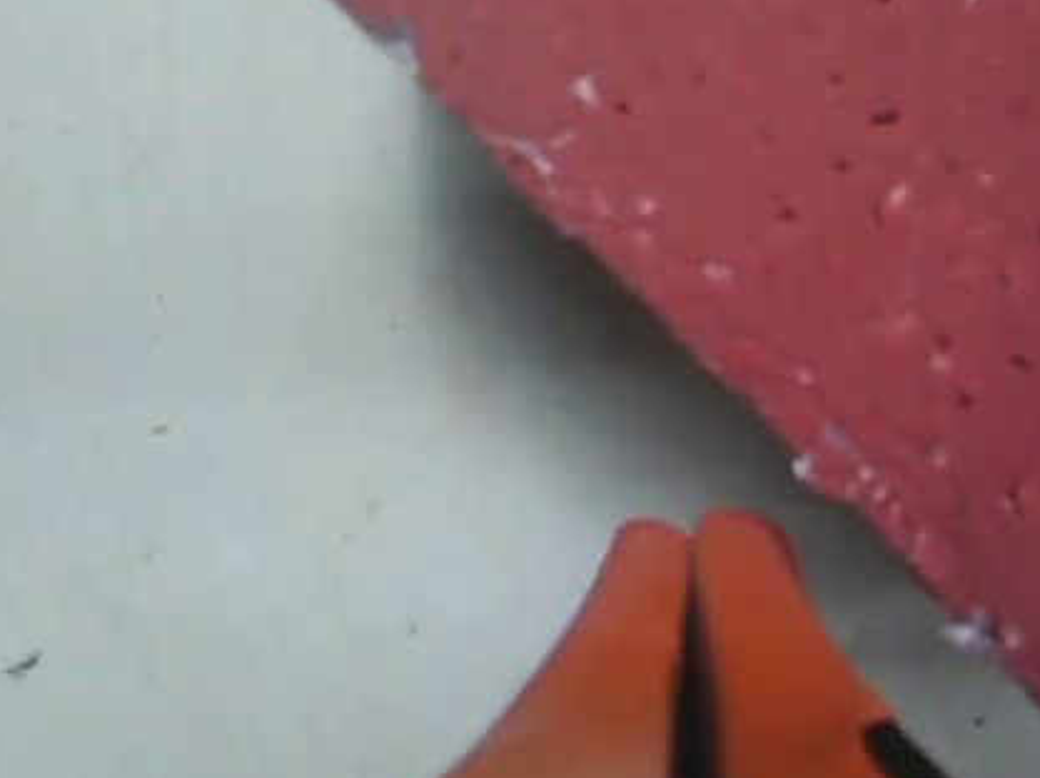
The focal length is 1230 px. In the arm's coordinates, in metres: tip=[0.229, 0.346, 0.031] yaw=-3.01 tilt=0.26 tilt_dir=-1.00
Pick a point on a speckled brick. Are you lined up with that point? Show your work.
Speckled brick: at (1023, 98)
Where the gripper would land: (726, 499)
Offset right in the image ≈ 0.027 m
Offset up in the image ≈ 0.049 m
Image right, in the arm's axes = (cos(yaw), sin(yaw)) = (cos(-3.01), sin(-3.01)) = (-0.991, -0.131)
Image up, in the arm's axes = (-sin(yaw), cos(yaw)) = (0.131, -0.991)
Move = offset right · image right + offset up · image up = 0.027 · (-0.991, -0.131) + 0.049 · (0.131, -0.991) = (-0.020, -0.052) m
Target = tip + move = (0.229, 0.346) + (-0.020, -0.052) = (0.209, 0.294) m
Length of the move = √((-0.020)² + (-0.052)²) = 0.056 m
Lined up (within 0.02 m)? 0.056 ≥ 0.02, so no
